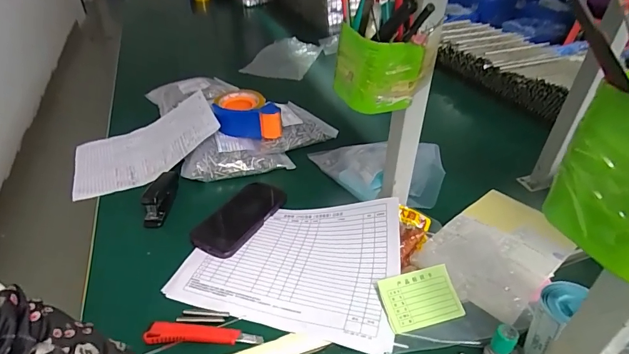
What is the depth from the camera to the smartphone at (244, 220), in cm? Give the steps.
Edge pixels: (202, 251), (271, 185)
Real size across the view ≈ 15.5 cm
Size in pixels = √((271 - 202)² + (251 - 185)²) = 95 px
Focal length ≈ 390 px
Depth = focal length · real size / size in pixels = 390 · 15.5 / 95 = 63.6 cm
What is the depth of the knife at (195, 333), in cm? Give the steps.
Edge pixels: (142, 336), (261, 336)
Real size across the view ≈ 14.4 cm
Size in pixels = 261 - 142 = 119 px
Depth = focal length · real size / size in pixels = 390 · 14.4 / 119 = 47.2 cm
